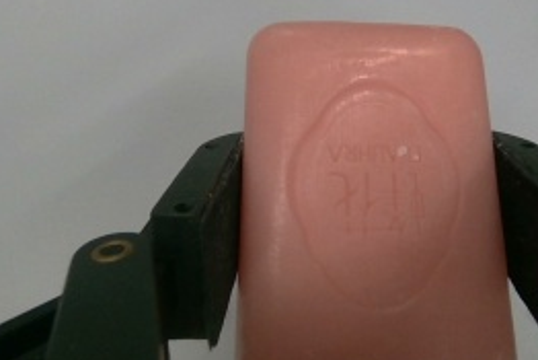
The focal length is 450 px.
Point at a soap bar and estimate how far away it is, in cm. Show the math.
Location: (374, 289)
Edge pixels: (243, 204), (497, 204)
Apparent size = 497 − 243 = 254 px
Real size ≈ 4.8 cm
Distance from the camera = focal length × real size / apparent size = 450 × 4.8 / 254 = 8.5 cm
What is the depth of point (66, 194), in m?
0.157
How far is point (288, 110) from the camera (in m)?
0.084
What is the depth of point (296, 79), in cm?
8.6
